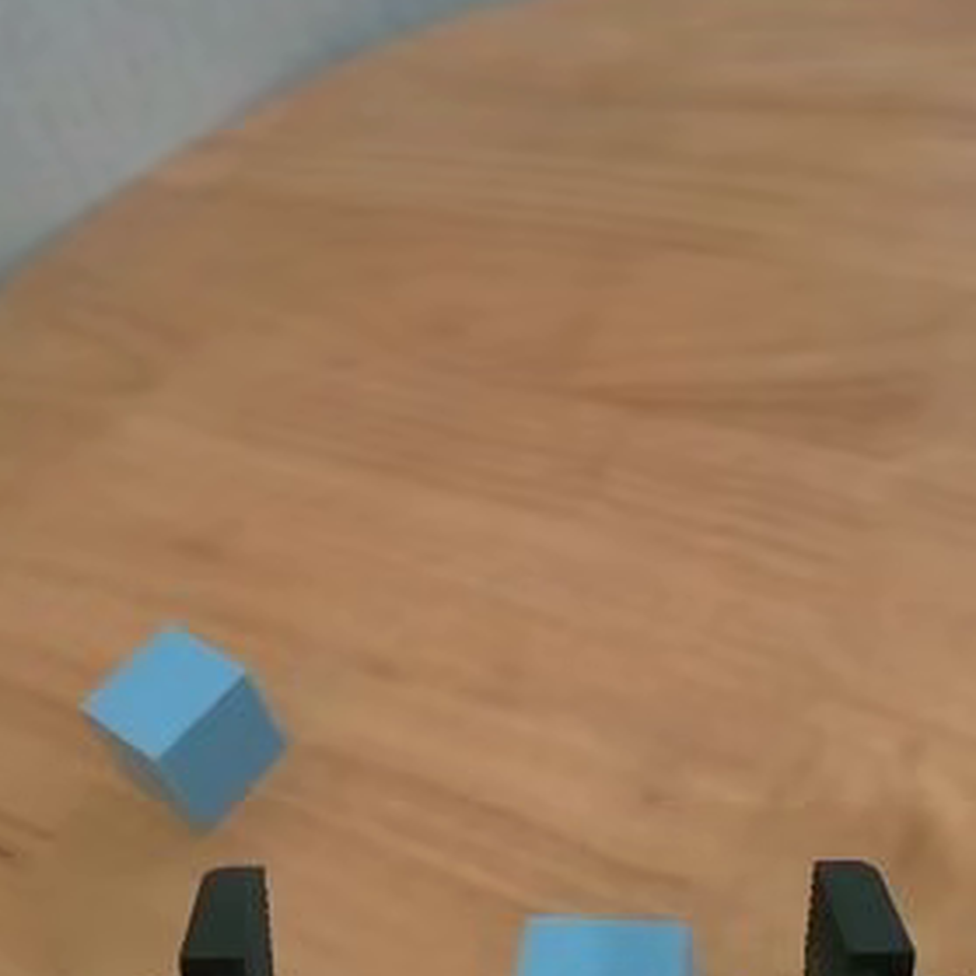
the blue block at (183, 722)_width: 1.6 in.
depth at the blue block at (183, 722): 12.3 in.
